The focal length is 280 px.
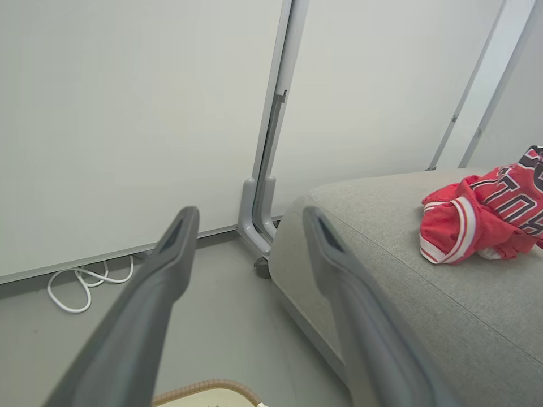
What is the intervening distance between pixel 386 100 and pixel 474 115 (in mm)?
592

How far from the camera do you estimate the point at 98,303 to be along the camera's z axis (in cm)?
63.1

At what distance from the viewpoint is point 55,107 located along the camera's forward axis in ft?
1.54

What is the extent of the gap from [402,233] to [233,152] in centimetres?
47.0

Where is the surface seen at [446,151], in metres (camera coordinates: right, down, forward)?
(0.899, -0.266, 1.429)

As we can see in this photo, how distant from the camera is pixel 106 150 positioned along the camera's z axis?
1.823 feet

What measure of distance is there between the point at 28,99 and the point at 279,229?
0.54 meters

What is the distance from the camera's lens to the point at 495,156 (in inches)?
48.72

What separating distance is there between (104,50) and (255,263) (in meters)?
0.63

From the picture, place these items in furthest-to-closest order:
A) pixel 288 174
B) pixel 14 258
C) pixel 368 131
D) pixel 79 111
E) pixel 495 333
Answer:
pixel 368 131
pixel 288 174
pixel 14 258
pixel 79 111
pixel 495 333

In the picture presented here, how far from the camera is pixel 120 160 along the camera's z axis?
58.3 centimetres

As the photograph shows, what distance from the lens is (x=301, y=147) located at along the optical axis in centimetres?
89.3

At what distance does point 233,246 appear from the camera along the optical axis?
0.92 m

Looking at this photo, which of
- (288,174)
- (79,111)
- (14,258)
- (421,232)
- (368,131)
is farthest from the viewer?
(368,131)

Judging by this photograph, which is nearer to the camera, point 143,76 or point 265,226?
point 143,76

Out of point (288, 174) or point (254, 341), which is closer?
point (254, 341)

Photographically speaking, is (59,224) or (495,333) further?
(59,224)

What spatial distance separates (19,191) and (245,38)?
0.57 meters

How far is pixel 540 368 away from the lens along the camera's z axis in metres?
0.30

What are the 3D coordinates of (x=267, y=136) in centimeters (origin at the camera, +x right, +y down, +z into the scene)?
(-1.0, -19.5, 80.1)

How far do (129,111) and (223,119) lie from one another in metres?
0.22

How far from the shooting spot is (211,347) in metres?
0.60

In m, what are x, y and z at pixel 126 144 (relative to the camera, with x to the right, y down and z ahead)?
(-0.311, -0.126, 0.577)
